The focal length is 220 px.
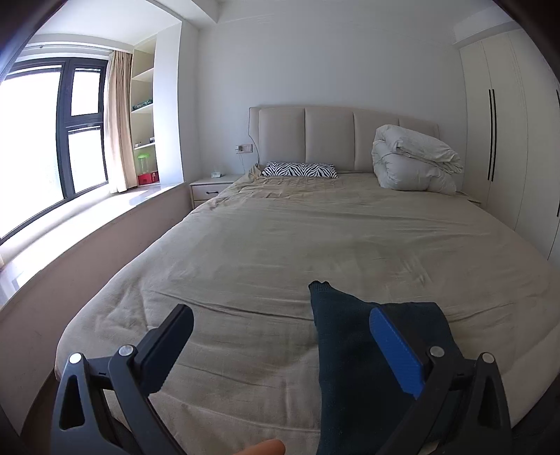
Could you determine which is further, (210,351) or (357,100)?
(357,100)

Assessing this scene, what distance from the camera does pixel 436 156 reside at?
3.294 feet

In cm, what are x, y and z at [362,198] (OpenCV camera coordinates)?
(40.6, -20.6, 98.6)

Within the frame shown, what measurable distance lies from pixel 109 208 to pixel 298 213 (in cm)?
154.9

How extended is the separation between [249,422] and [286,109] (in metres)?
2.117

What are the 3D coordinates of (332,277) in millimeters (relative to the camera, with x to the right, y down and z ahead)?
(109, 74, 430)

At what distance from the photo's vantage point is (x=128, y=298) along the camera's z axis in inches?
14.02

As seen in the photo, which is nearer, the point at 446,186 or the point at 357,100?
the point at 446,186

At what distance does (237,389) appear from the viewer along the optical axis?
0.218 metres

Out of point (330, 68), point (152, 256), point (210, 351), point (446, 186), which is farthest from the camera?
point (330, 68)

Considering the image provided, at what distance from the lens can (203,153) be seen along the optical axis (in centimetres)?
221.3

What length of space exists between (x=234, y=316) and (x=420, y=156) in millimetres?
1345

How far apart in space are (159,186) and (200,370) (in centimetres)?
206.4

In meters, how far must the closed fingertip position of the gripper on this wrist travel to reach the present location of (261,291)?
0.269

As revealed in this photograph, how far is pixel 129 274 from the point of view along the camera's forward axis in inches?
16.64

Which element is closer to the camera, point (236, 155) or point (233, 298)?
point (233, 298)

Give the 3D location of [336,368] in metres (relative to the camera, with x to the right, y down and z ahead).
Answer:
(0.059, 0.132, 0.188)

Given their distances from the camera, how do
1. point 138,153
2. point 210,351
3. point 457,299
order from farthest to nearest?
point 138,153, point 457,299, point 210,351

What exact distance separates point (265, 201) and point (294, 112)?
4.269 ft

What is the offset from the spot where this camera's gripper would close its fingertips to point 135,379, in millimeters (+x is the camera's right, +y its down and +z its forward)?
(-48, 12, -82)

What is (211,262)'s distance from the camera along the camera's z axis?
0.481 metres

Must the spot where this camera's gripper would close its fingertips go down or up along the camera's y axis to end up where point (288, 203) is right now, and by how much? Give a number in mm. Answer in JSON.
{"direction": "up", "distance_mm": 193}

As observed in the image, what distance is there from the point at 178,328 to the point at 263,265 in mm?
385

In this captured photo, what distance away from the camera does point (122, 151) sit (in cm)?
181.9

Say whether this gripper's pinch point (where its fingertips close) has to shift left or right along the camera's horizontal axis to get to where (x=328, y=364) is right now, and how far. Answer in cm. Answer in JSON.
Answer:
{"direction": "right", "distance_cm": 5.2}

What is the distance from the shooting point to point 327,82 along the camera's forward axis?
1.597m

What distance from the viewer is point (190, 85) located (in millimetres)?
1737
